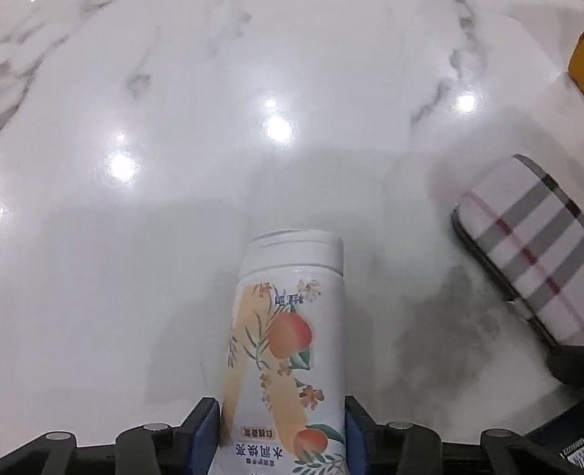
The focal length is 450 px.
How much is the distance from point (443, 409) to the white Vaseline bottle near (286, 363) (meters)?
About 0.074 meters apart.
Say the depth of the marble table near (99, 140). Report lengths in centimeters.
It's about 21.4 centimeters away.
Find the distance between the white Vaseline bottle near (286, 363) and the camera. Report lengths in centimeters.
Estimated at 13.0 centimeters.
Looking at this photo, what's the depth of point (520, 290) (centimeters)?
16.1 centimeters from the camera.
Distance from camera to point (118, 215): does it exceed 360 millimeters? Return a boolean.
False
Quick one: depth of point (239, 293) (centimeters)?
Roughly 15.0 centimeters.
